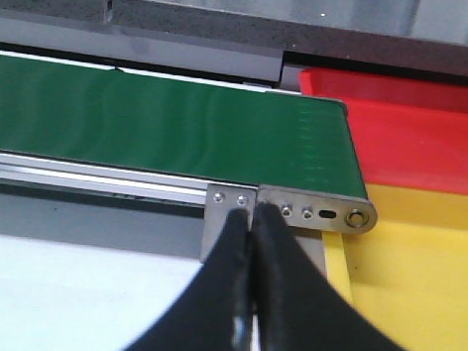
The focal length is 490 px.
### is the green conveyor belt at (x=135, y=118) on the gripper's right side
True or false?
false

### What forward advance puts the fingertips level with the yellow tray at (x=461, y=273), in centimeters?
about 20.6 centimeters

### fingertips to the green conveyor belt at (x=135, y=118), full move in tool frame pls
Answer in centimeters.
left by 9.5 centimeters / down by 6.9 centimeters / forward by 25.9 centimeters

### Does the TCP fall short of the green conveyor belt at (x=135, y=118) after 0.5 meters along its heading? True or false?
false

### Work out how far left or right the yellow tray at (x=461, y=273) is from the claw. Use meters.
right by 0.154 meters

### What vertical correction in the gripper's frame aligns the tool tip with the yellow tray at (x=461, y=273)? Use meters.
down by 0.172 meters

